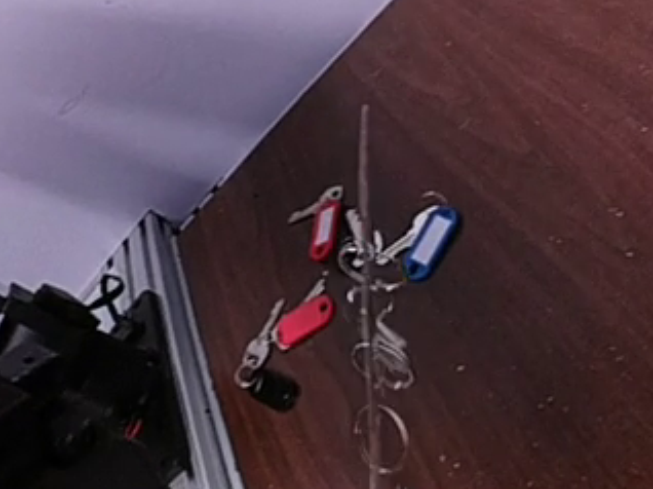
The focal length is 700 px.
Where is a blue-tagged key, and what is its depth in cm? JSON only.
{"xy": [440, 227], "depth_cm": 40.9}
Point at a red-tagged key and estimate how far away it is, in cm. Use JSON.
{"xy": [300, 323], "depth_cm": 45.5}
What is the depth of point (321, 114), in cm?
56.6
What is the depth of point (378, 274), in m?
0.431
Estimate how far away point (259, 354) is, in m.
0.473
